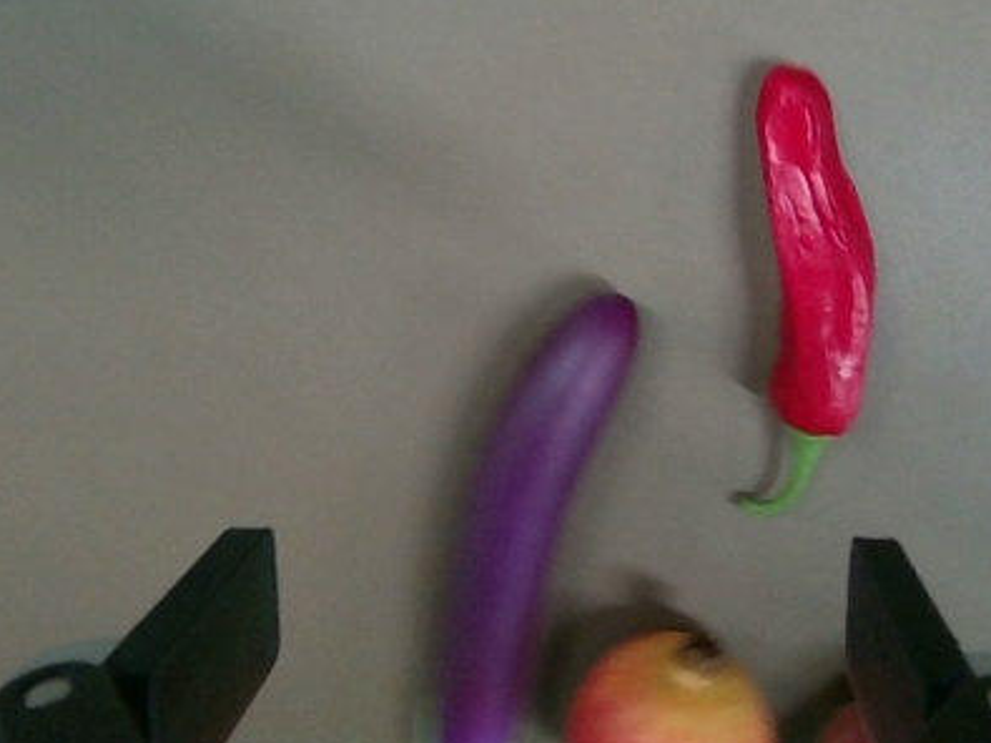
If the photo were a map with north at the top, would the purple eggplant be north of the pomegranate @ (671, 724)?
yes

Compared with the left side of the image, does the right side show less or more of the pomegranate?
more

Tearing strips off a print of this image starting at its bottom, which of the purple eggplant or the pomegranate is torn away first?
the pomegranate

